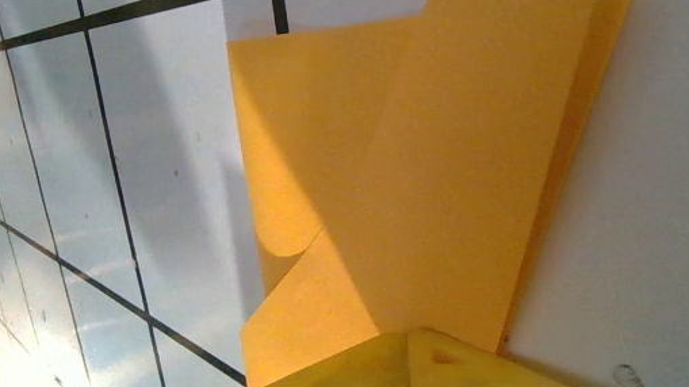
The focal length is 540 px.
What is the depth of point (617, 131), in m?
0.062
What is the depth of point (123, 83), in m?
0.153
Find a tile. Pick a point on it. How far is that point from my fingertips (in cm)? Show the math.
Where the fingertips would meet: pixel (408, 361), depth ≈ 9.3 cm
Tile: pixel (52, 69), depth ≈ 19.4 cm
Forward = object depth - fingertip depth = 19.4 - 9.3 = 10.1 cm
Right of the fingertips ≈ -12.8 cm
Down from the fingertips ≈ -6.9 cm
Distance = √(forward² + right² + down²) = √(10.1² + (-12.8)² + (-6.9)²) = 17.7 cm
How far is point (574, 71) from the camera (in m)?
0.061
